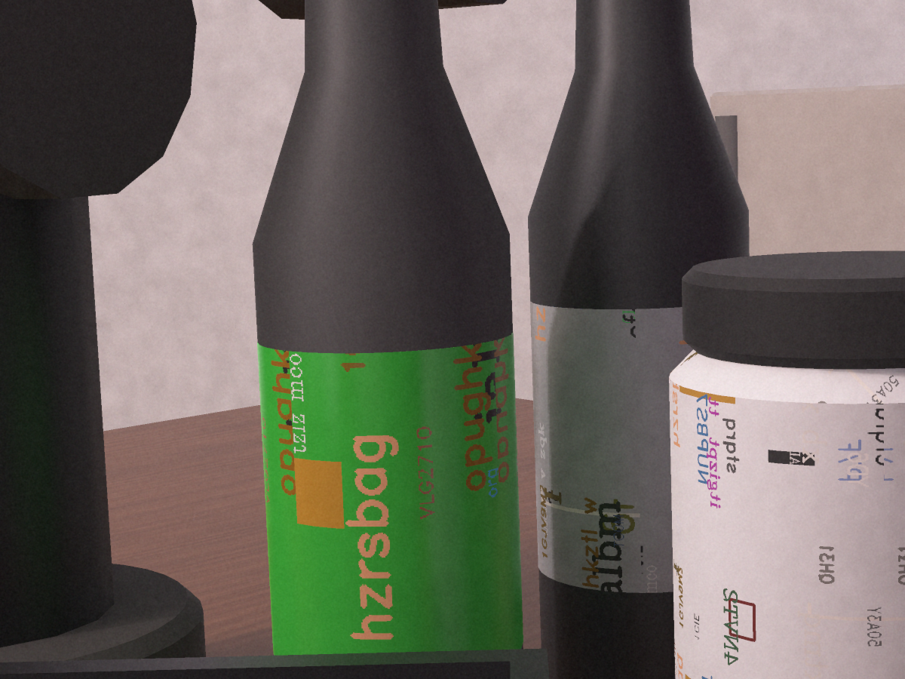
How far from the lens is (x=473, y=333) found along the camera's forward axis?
369 mm

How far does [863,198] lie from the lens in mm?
2051

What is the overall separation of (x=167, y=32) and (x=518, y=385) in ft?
7.217

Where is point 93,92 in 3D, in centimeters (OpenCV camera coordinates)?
(-9.0, -6.2, 41.8)

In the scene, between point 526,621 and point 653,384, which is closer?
point 653,384

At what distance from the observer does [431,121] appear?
368mm

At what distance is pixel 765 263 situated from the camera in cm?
30.6

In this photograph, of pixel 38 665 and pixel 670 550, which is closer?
pixel 38 665

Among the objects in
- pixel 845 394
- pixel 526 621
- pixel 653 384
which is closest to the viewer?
pixel 845 394

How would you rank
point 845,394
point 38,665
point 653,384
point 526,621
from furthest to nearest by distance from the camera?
point 526,621 > point 653,384 > point 38,665 > point 845,394

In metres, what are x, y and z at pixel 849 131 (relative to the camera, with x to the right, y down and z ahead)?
(0.490, -0.257, 2.046)

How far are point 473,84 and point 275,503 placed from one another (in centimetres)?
225.0

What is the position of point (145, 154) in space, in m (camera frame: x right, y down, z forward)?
(-0.080, -0.049, 0.435)

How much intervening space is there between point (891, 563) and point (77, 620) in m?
0.243

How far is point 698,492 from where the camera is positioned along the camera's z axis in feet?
0.955

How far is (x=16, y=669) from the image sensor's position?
1.012 feet

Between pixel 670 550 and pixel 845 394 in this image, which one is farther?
pixel 670 550

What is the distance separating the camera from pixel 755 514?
28.0 centimetres

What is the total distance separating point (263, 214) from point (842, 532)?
0.532 ft

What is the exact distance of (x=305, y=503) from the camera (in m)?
0.371

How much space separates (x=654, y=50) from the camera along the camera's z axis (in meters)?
0.432

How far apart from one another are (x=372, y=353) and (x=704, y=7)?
218.2cm

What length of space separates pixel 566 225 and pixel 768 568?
0.168 metres
